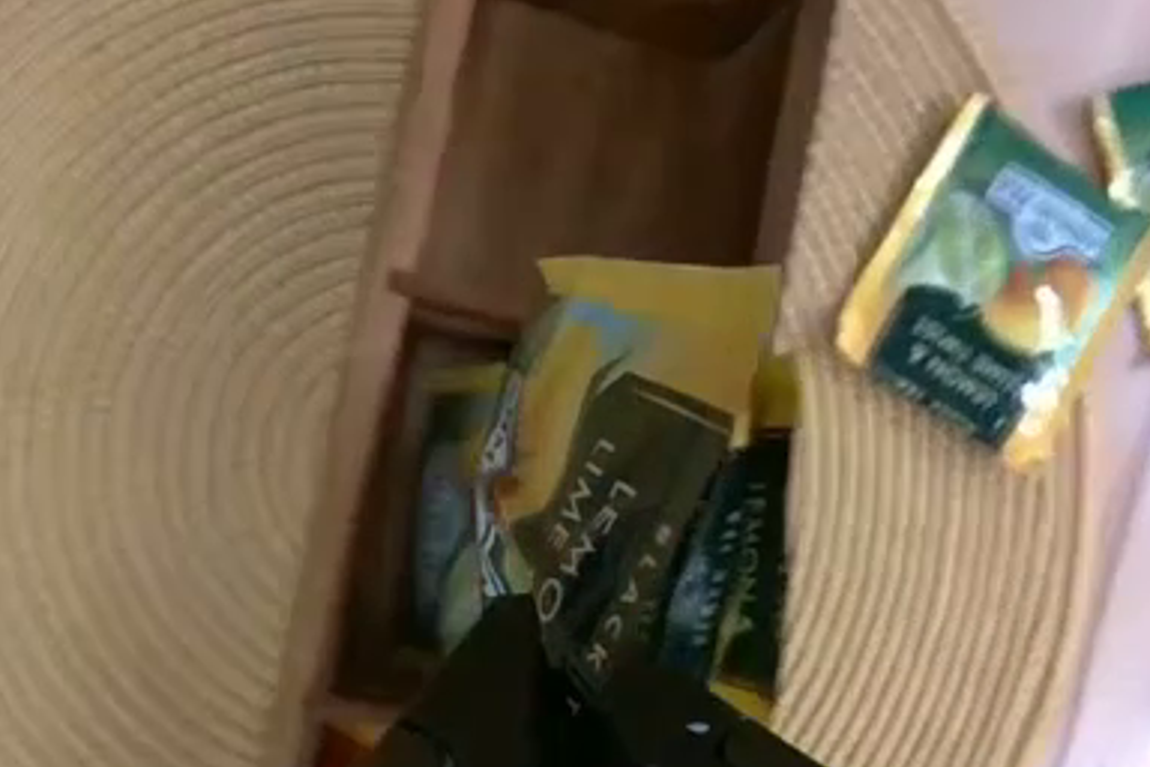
To centre the yellow-green tea sachet at (1004, 268) in the photo, should the yellow-green tea sachet at (1004, 268) be slid right or left, as seen from the camera?
left

Would cropping away the left half of this picture keep the yellow-green tea sachet at (1004, 268) in view?
yes

